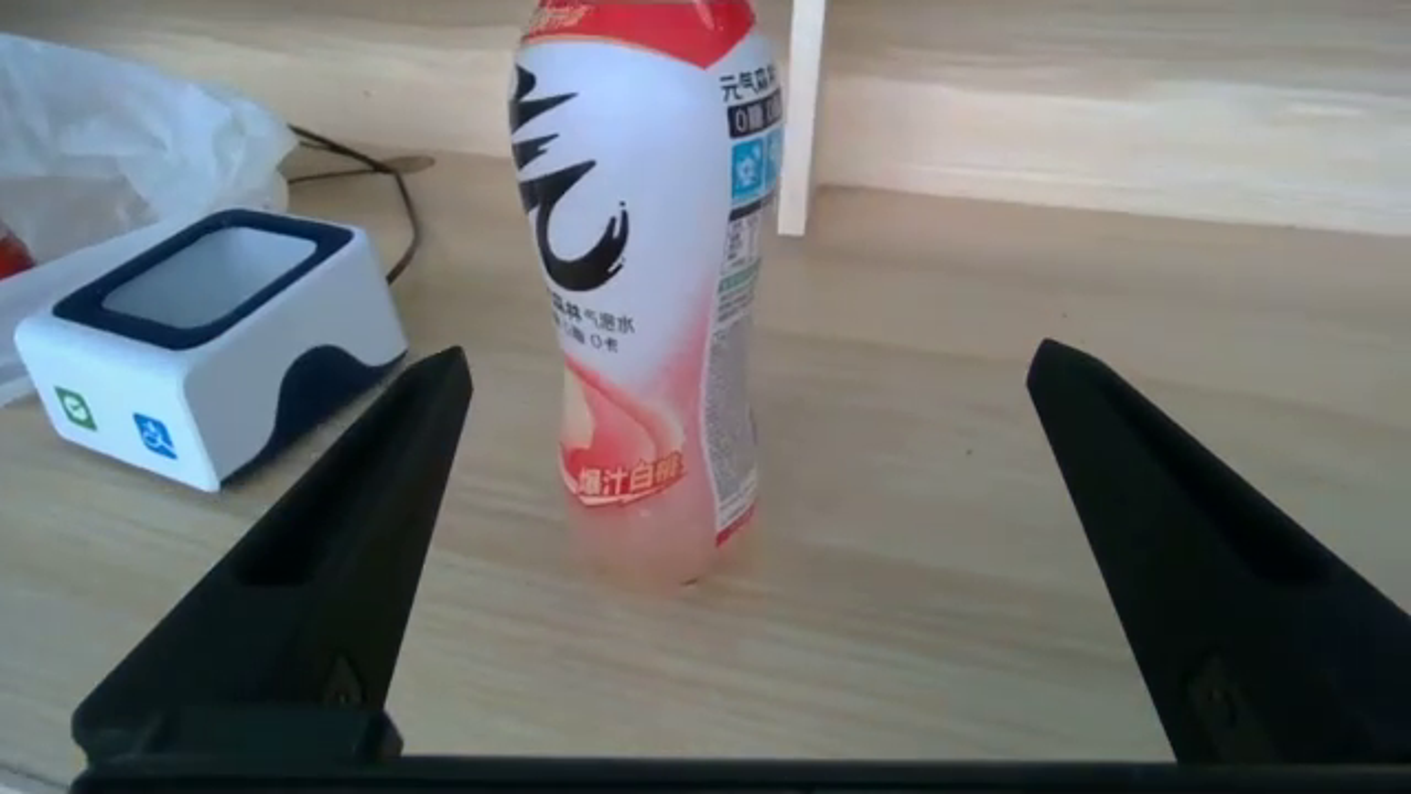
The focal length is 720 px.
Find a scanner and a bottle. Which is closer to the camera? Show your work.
Scanner: pixel (203, 342), depth ≈ 25.7 cm
Bottle: pixel (651, 287), depth ≈ 16.7 cm
Depths: 16.7 < 25.7
Closer: bottle
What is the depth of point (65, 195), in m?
0.477
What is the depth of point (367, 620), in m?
0.081
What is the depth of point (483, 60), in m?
0.572
